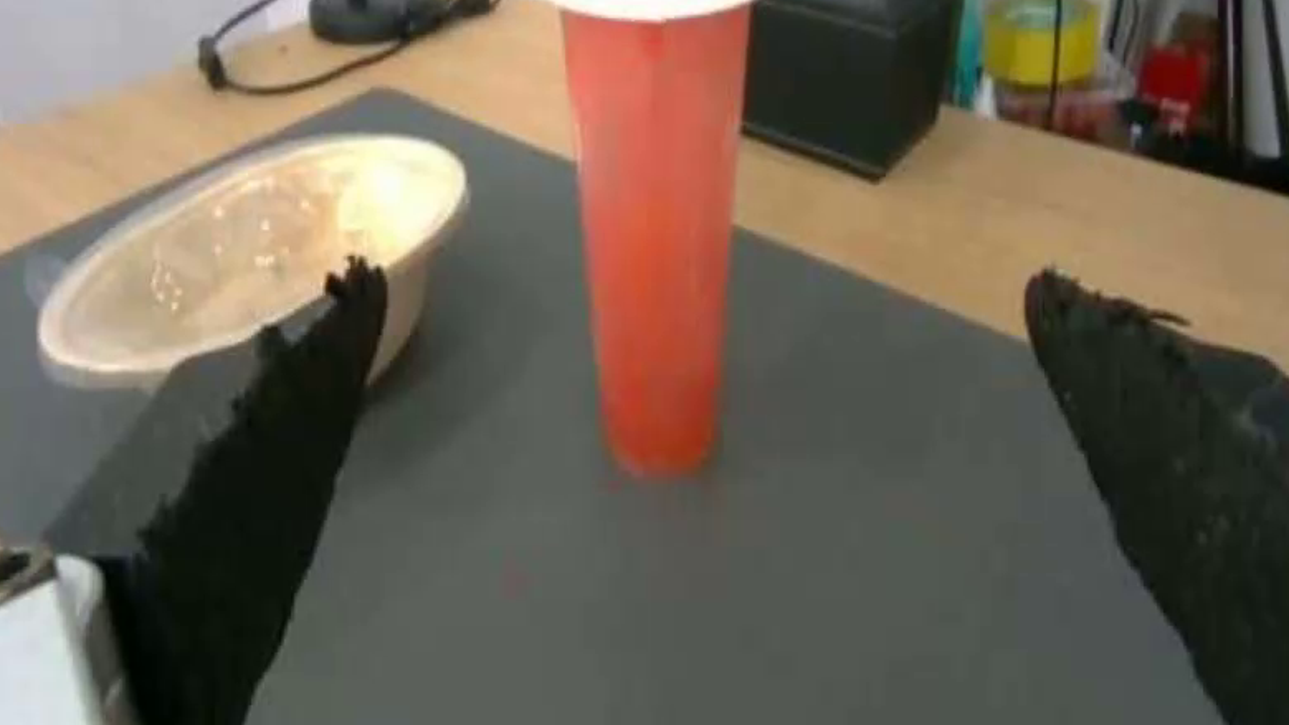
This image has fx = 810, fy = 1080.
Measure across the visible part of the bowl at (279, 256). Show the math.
Real size ≈ 17.5 cm
Opposite edges: (69, 265), (437, 251)
Size in the image = sqrt((437 - 69)^2 + (265 - 251)^2) = 368 px
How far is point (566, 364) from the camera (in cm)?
44.7
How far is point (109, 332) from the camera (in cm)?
36.9
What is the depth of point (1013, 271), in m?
0.511
